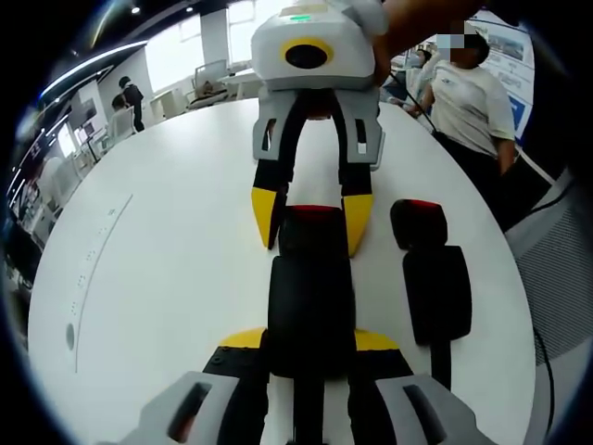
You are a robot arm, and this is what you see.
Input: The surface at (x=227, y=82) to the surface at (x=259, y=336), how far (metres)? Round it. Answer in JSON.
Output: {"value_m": 2.05}
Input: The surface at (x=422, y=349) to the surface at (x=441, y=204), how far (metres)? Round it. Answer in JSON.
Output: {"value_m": 0.18}
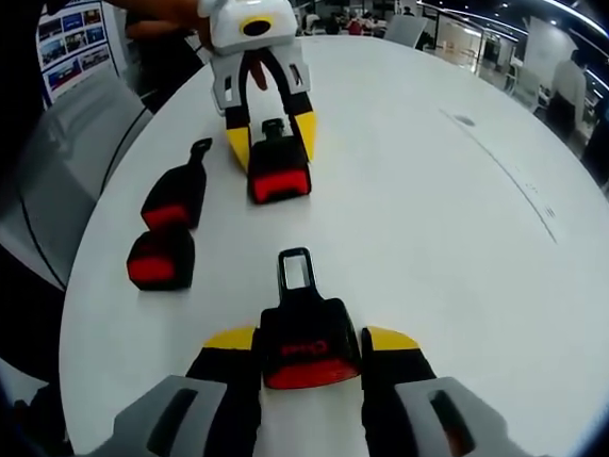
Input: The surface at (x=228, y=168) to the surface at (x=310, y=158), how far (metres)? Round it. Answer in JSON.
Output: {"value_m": 0.09}
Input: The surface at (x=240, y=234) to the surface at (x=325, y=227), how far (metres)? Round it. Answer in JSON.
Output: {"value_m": 0.07}
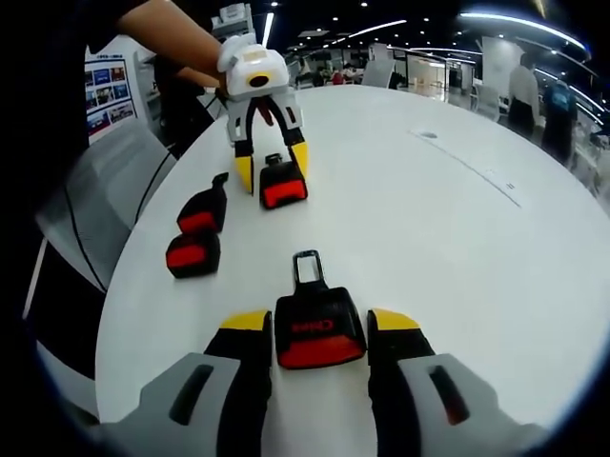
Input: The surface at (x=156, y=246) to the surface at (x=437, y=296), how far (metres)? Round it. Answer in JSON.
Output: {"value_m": 0.32}
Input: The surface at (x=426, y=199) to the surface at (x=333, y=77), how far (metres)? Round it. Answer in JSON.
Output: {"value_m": 5.42}
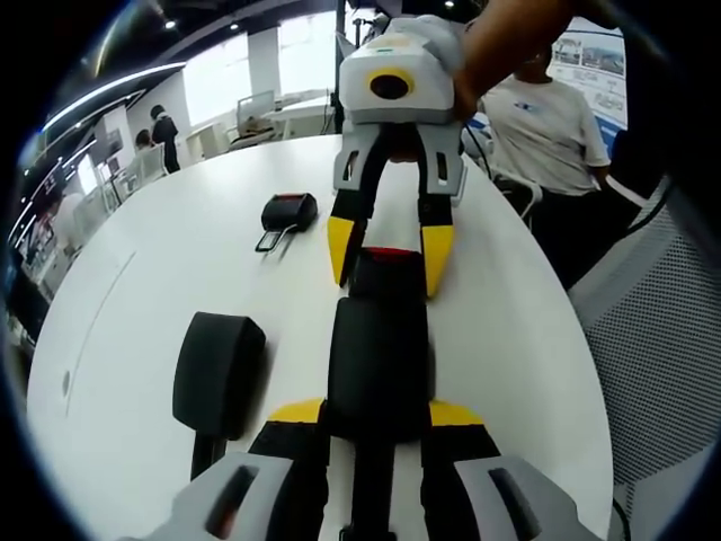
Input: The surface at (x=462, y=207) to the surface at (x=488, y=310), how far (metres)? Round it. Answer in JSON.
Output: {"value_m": 0.15}
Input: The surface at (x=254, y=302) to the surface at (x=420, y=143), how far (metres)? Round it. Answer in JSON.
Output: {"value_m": 0.18}
